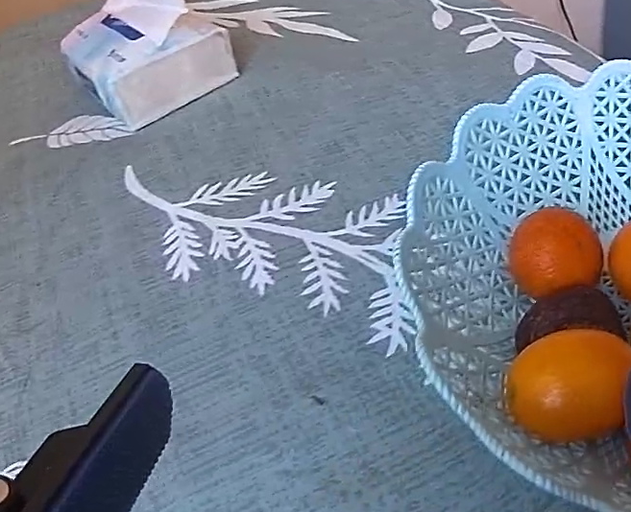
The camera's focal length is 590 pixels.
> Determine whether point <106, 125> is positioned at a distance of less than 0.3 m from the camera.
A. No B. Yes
A
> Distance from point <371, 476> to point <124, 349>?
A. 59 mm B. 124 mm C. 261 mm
B
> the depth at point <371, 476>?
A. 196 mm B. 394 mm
A
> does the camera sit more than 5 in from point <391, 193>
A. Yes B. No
A
